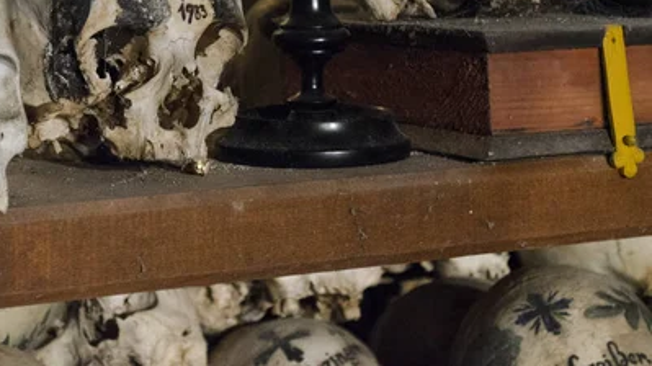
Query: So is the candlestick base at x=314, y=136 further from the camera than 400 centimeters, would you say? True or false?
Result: False
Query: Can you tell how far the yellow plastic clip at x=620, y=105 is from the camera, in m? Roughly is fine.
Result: 1.56 meters.
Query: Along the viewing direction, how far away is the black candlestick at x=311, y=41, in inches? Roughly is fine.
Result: Roughly 59 inches from the viewpoint.
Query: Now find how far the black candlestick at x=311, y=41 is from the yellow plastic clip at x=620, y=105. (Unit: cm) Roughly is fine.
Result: Around 20 centimeters.
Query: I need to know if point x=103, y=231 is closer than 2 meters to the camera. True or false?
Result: True
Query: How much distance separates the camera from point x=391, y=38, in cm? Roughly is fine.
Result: Close to 158 centimeters.
